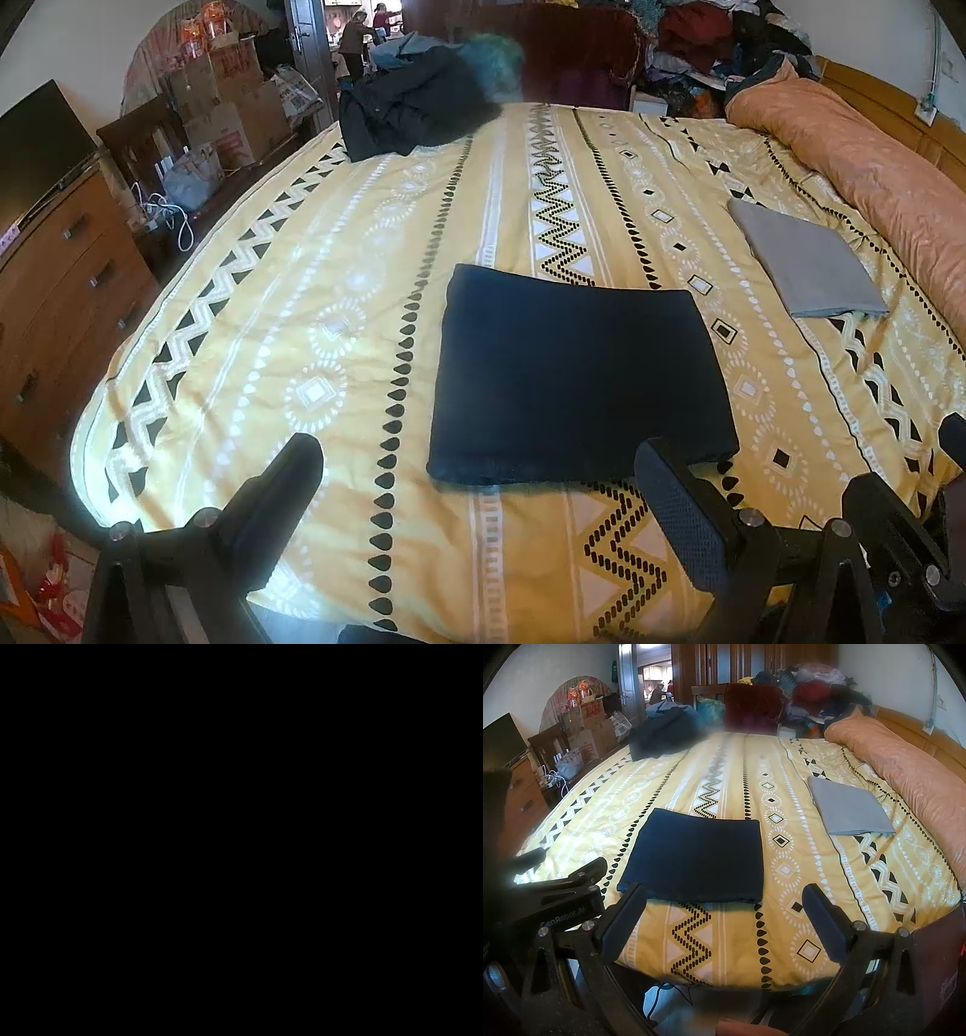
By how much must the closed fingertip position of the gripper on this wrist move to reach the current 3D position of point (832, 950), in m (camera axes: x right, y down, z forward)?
(0.051, 0.019, -0.066)

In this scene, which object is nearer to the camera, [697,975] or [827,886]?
[697,975]

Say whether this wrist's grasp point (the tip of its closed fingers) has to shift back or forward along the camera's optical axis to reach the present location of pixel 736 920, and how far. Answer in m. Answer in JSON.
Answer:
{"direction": "forward", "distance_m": 0.195}

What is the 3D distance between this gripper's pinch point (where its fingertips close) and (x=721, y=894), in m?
0.22

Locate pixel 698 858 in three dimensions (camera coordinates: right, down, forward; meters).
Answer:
(-0.051, 0.051, 0.394)

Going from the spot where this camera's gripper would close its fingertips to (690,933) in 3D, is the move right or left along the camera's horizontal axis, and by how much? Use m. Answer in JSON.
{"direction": "left", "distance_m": 0.057}

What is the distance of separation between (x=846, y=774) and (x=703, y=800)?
80.1 cm

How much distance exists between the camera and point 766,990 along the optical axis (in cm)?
23.8

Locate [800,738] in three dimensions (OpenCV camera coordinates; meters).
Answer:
(0.629, -0.767, 1.247)

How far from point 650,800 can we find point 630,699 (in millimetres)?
2347

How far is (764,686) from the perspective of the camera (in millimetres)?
1192

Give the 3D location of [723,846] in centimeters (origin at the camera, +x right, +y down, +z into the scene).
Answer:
(0.3, 2.7, 41.8)

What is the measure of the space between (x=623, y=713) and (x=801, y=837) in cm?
251.5

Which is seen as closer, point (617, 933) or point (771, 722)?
point (617, 933)

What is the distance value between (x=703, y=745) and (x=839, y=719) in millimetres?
1076

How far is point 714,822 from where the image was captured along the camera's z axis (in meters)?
0.48

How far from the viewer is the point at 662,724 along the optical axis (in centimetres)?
86.1

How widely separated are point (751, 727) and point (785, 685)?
571 millimetres

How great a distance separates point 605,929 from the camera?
0.206 ft

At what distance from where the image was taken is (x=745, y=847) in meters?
0.41

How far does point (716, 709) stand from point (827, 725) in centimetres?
93.4

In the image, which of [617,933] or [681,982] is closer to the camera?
[617,933]

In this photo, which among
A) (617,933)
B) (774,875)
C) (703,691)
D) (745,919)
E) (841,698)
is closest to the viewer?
(617,933)

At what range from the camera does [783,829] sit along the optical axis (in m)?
0.52

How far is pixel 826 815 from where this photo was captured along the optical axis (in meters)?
0.55

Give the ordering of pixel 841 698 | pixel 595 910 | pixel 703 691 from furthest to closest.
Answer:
pixel 703 691
pixel 841 698
pixel 595 910

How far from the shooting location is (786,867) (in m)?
0.42
